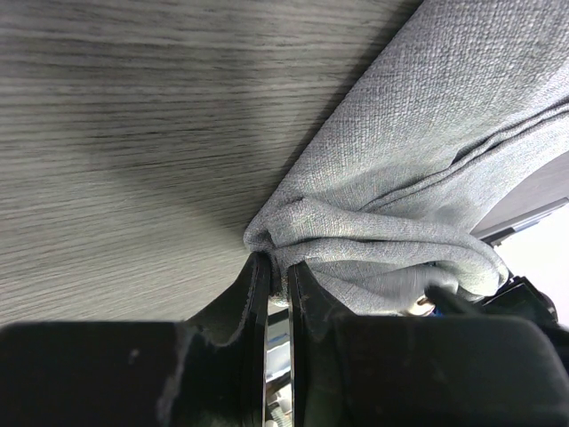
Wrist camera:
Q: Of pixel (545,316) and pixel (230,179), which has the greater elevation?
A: Pixel (545,316).
